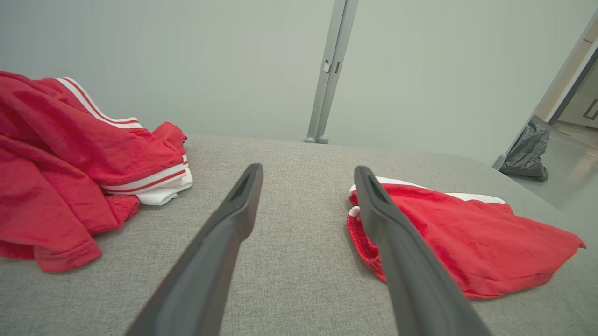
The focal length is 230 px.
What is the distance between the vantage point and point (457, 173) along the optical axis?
0.488m

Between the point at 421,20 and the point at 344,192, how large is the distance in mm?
645

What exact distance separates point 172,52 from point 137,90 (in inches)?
5.85

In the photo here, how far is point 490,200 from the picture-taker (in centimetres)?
36.8

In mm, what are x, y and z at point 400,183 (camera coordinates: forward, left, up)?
(328, -148, -32)

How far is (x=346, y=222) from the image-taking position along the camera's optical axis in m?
0.282

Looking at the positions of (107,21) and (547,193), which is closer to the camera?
(107,21)

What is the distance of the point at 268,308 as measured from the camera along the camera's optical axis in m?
0.188

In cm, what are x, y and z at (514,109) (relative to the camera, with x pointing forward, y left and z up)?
(89.9, -89.3, 21.4)

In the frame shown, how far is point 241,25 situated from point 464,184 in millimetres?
635

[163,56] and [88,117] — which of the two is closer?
[88,117]

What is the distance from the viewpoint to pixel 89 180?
0.204 m

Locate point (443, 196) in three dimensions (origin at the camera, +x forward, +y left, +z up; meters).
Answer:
(0.328, -0.213, -0.051)

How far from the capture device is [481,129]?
0.927 metres

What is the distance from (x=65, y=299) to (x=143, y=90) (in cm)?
59.8

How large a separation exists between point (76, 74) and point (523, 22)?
136.7 centimetres

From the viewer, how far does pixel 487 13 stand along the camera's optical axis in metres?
0.684

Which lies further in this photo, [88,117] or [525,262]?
[525,262]

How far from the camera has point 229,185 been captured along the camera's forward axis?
30.2cm

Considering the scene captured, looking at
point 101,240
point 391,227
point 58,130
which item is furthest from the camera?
point 101,240

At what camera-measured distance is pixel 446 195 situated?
1.089 ft

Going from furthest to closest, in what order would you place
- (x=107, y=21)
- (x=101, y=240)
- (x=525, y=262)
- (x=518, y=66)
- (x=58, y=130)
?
(x=518, y=66) > (x=107, y=21) > (x=525, y=262) > (x=101, y=240) > (x=58, y=130)

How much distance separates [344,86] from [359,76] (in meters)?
0.053
